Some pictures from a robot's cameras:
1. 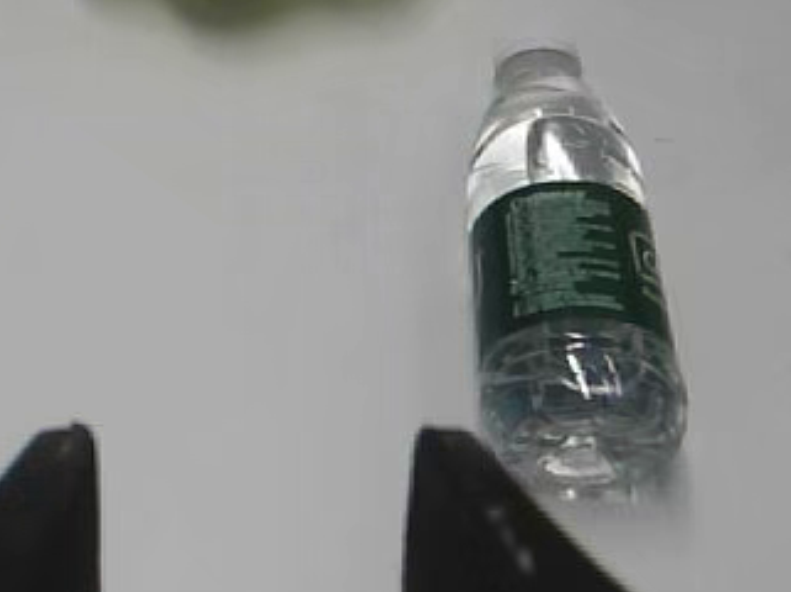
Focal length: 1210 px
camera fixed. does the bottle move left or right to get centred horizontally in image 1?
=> left
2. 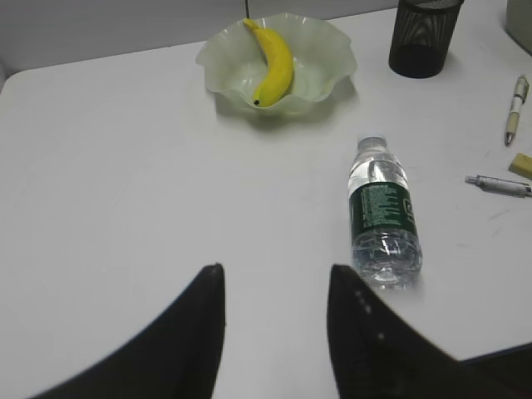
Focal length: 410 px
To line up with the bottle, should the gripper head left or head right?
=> right
